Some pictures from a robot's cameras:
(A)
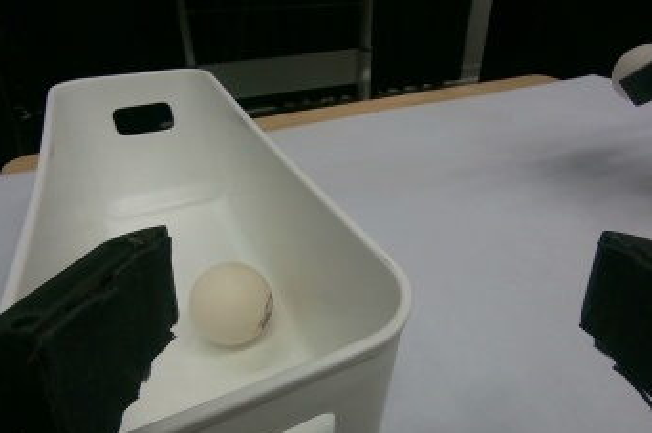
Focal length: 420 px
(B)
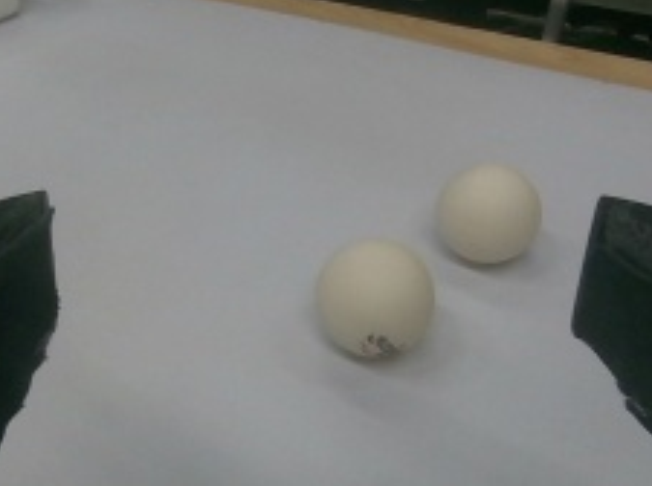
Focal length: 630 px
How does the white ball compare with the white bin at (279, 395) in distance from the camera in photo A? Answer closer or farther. farther
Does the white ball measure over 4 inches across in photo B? no
